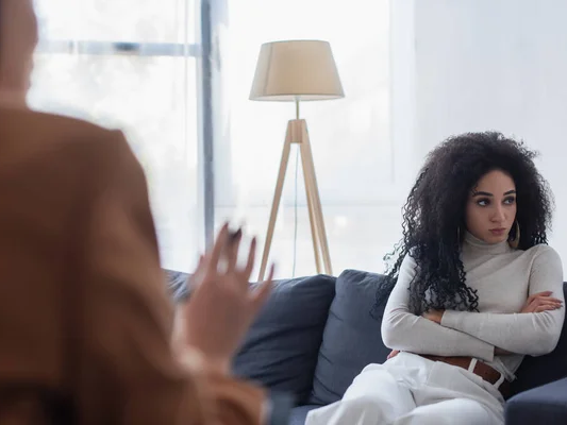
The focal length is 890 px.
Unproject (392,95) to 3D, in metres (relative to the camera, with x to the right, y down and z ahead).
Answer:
(0.48, -0.52, 3.96)

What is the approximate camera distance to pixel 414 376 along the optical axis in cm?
249

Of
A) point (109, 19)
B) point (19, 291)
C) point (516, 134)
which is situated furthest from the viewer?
point (109, 19)

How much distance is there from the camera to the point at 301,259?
4.20m

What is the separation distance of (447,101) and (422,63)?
0.68 ft

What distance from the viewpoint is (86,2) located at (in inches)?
166

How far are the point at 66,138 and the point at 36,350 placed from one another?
0.14 m

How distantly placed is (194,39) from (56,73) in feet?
2.23

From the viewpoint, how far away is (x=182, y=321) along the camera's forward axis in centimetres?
75

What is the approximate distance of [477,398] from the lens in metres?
2.34

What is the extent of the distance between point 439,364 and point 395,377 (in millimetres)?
137

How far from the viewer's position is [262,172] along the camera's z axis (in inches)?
169

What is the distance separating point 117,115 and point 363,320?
1.93 metres

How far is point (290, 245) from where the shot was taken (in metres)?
4.19

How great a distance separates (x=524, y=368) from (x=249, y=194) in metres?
2.04

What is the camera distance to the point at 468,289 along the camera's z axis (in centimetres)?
253

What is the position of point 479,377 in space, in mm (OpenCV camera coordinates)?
(526, 445, 2397)

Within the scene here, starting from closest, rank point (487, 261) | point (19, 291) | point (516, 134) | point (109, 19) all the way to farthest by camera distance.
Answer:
point (19, 291) → point (487, 261) → point (516, 134) → point (109, 19)

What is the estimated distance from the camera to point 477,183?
8.57 ft

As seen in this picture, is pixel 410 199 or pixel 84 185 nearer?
pixel 84 185

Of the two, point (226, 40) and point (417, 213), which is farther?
point (226, 40)

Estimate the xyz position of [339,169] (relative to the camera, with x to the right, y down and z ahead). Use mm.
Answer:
(261, -200, 4124)
